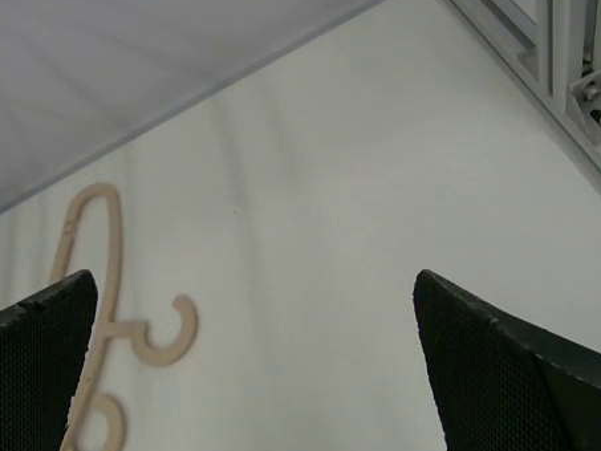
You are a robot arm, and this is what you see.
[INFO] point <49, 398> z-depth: 11.4 cm.
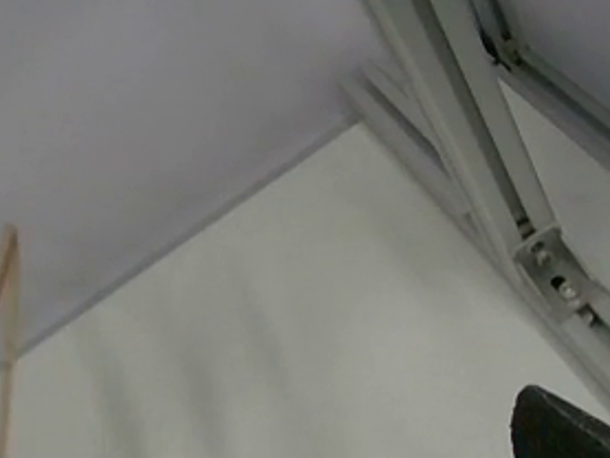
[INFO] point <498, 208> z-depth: 52.8 cm.
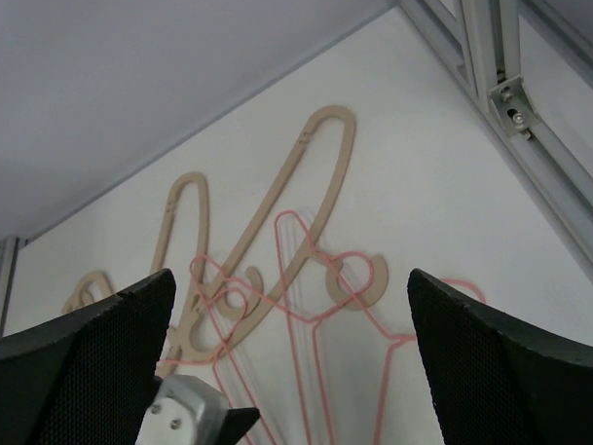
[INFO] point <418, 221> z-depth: 45.4 cm.
